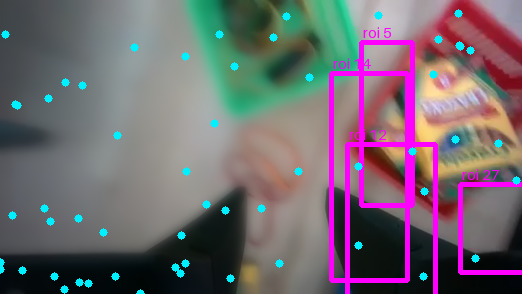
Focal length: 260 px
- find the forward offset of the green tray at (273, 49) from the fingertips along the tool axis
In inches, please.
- 6.6 in.
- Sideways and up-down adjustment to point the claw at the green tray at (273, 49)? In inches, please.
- 0.0 in to the left, then 2.3 in up.
